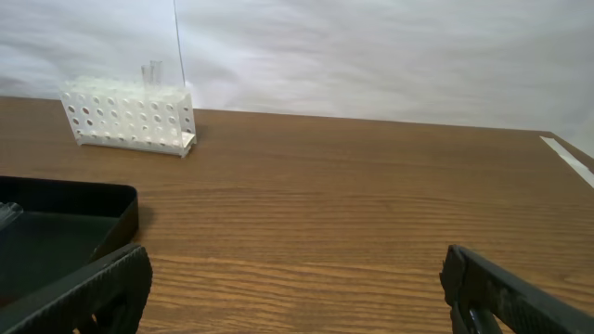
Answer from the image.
Input: Looking at this picture, how long is the rack?
Output: About 18.4 centimetres.
Input: is the rack thinner than 7 centimetres across
Output: Nope.
Input: which is deeper the pale strip or the tray
Output: The pale strip.
Input: So how far away from us is the rack in this picture?
Output: About 44.1 centimetres.
